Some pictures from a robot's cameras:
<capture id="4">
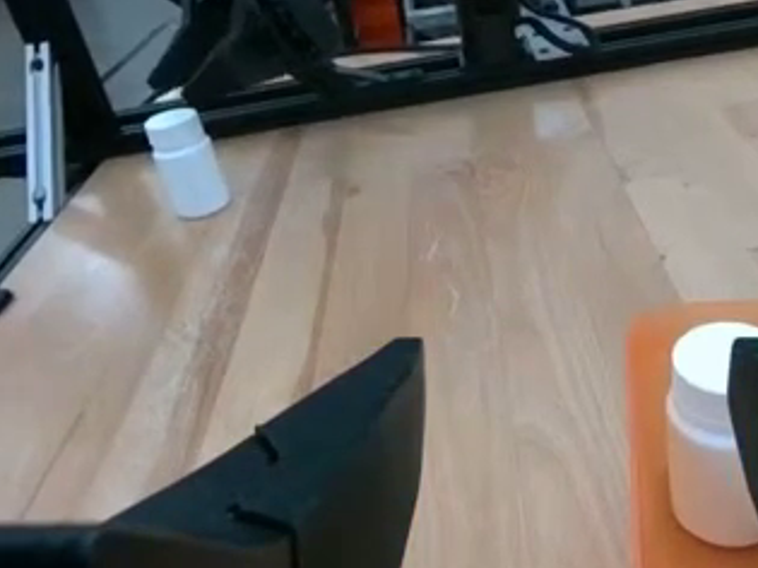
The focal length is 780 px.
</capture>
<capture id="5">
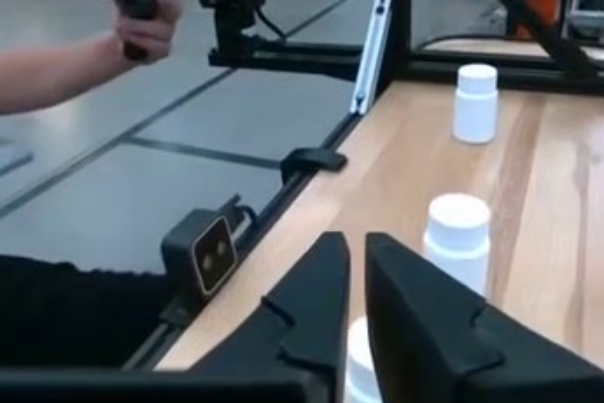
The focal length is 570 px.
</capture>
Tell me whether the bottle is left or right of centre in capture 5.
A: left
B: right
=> B
